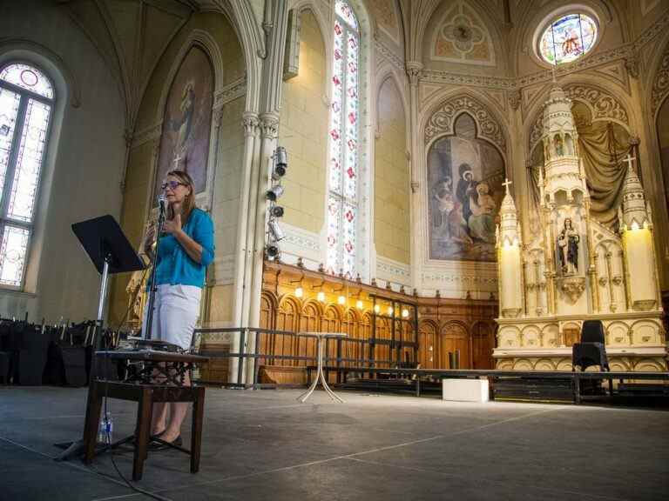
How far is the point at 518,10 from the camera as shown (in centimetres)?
1877

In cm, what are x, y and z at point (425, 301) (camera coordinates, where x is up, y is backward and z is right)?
(-158, -1600, 283)

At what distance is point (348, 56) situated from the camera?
1584 centimetres

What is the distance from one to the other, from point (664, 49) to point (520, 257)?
23.5 feet

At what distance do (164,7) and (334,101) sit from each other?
21.5 ft

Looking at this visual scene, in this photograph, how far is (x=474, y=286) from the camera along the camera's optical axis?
16469 mm

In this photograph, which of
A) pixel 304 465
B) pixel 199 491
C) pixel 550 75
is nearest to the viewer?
pixel 199 491

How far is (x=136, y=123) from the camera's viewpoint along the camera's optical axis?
57.3 feet

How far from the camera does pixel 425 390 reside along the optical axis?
994 cm

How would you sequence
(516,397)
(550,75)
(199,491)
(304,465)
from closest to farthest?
1. (199,491)
2. (304,465)
3. (516,397)
4. (550,75)

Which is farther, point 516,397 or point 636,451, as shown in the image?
point 516,397

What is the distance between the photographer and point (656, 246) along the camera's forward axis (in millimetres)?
13727

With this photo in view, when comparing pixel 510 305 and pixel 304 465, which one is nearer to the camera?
pixel 304 465

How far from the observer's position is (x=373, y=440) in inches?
126

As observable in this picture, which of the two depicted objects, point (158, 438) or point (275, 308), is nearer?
point (158, 438)

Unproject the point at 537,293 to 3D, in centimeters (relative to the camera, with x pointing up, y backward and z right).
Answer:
(-119, -1416, 559)

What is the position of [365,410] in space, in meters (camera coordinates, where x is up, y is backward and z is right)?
(-1.72, -5.54, 0.33)

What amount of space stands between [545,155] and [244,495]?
1506cm

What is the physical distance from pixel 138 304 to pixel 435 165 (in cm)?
1041

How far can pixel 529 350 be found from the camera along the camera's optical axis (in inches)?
536

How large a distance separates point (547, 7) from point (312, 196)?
39.4 feet

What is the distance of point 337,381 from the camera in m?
11.9

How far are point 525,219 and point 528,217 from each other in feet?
0.33
